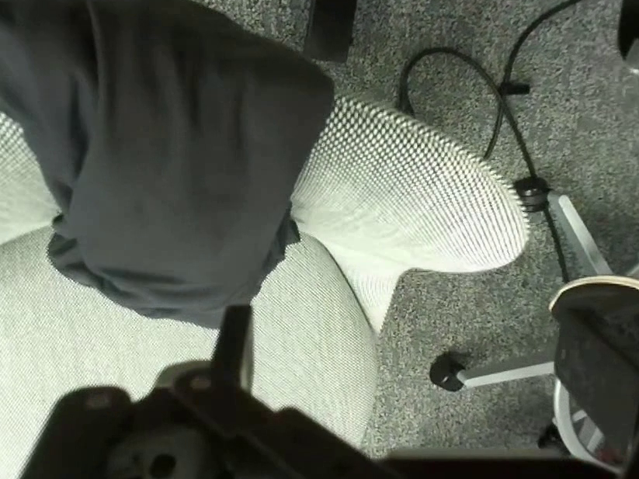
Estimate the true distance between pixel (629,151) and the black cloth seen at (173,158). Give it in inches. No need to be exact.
55 in
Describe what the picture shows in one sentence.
A dark cloth is draped over the arm of a pale upholstered chair on a grey carpet, with a black cable and the wheeled base of another chair to the right and part of a gripper at the bottom.
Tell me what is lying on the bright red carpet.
The carpet is grey rather than red, and a black cable is lying on it.
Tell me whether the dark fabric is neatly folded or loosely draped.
Loosely draped
